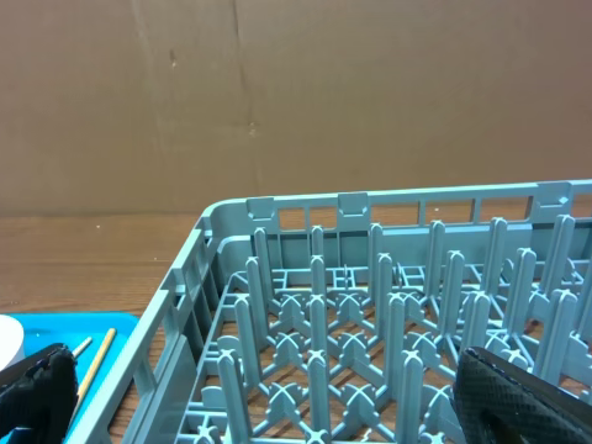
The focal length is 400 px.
Q1. How far must I push the gripper forward so the fingertips line up with the thin wooden chopstick seen at [112, 332]?
A1. It's 9.5 inches.

Q2. Give the distance from the end effector fingertips to the grey dish rack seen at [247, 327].
A2. Looks like 7.7 inches.

Q3. Is the gripper more to the left than the thin wooden chopstick seen at [112, 332] is?
A3. No.

